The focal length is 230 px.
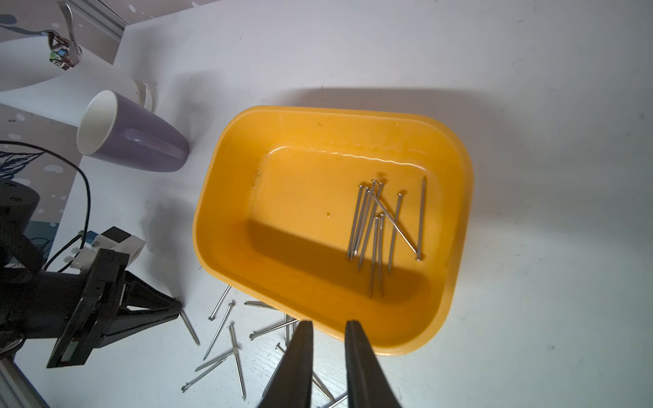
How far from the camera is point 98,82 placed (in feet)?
1.134

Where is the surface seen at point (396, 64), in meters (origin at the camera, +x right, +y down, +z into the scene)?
(0.078, -0.145, 0.259)

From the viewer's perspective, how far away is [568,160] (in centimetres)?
18.7

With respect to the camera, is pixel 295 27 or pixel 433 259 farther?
pixel 295 27

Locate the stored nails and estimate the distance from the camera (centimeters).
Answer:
[378,226], 22.8 centimeters

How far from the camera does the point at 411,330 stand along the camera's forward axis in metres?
0.160

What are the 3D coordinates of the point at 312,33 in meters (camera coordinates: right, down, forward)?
(-0.020, -0.214, 0.313)

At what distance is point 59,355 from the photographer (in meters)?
0.211

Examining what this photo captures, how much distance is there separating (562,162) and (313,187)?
222mm

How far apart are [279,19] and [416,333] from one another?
40.8 centimetres

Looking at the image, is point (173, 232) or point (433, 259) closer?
point (433, 259)

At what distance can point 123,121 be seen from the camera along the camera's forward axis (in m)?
0.270

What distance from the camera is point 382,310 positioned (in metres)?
0.209

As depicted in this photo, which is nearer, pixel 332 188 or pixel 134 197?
pixel 332 188

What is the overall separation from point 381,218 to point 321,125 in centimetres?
10.3

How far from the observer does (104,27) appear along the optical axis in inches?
20.33

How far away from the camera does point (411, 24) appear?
26.1 centimetres

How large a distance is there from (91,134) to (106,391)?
1.118 ft
